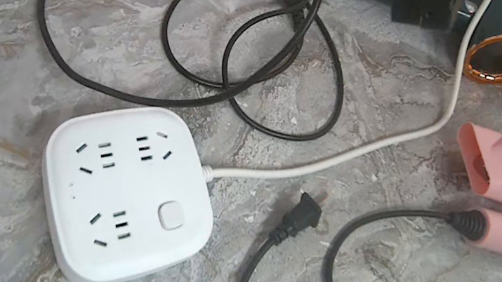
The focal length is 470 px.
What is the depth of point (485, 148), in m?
0.420
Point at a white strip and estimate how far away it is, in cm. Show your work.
Location: (129, 196)
Edges: (47, 211), (205, 175)
Apparent size = √((205 - 47)² + (211 - 175)²) = 162 px
Physical size ≈ 9.8 cm
Distance from the camera = focal length · physical size / apparent size = 470 · 9.8 / 162 = 28.4 cm
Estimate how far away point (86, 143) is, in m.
0.291
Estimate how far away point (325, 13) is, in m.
0.474
